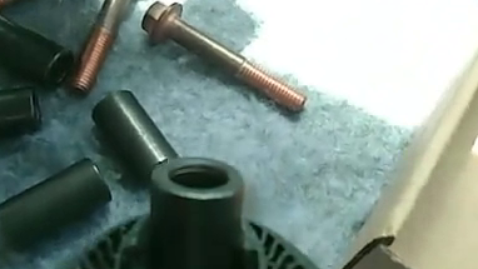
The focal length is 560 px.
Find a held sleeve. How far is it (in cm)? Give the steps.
Position in the image: (198, 202)
Edges: (147, 254), (244, 250)
Size in pixels = √((244 - 147)² + (254 - 250)²) = 97 px
True size ≈ 2.0 cm
Depth = focal length · true size / size in pixels = 560 · 2.0 / 97 = 11.5 cm
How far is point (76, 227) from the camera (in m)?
0.193
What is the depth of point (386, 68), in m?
0.246
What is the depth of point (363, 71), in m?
0.243
